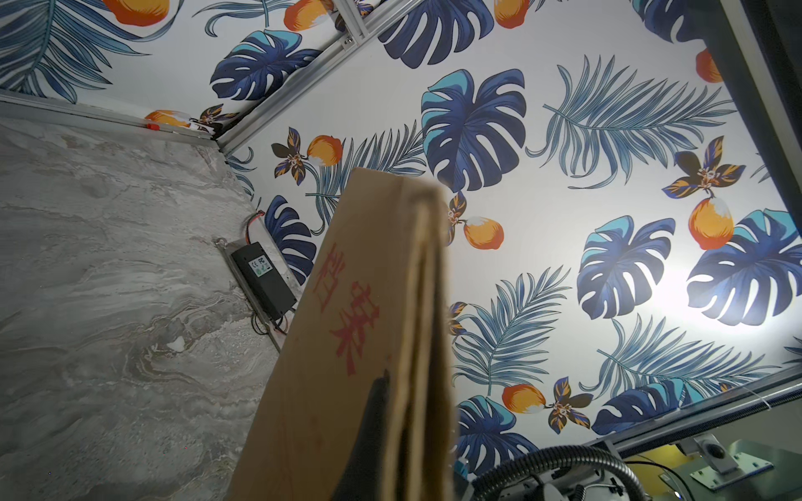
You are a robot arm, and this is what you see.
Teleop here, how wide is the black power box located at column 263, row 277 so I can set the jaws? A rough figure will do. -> 60 mm
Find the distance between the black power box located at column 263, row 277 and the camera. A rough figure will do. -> 524 mm
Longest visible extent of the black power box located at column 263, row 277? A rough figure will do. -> 139 mm
